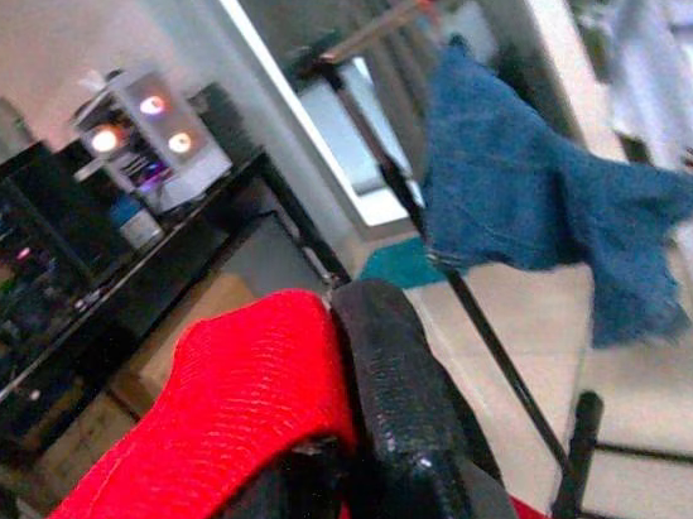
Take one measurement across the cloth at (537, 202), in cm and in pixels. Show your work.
Physical size ≈ 27.3 cm
Endpoints: (430, 143), (672, 278)
Size in pixels = √((672 - 430)² + (278 - 143)²) = 277 px
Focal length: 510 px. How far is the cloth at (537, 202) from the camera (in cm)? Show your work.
Distance = focal length · physical size / size in pixels = 510 · 27.3 / 277 = 50.3 cm
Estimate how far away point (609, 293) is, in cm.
46.0
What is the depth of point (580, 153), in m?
0.452
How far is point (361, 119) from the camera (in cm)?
68.5
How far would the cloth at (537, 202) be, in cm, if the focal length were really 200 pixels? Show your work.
Distance = focal length · physical size / size in pixels = 200 · 27.3 / 277 = 19.7 cm
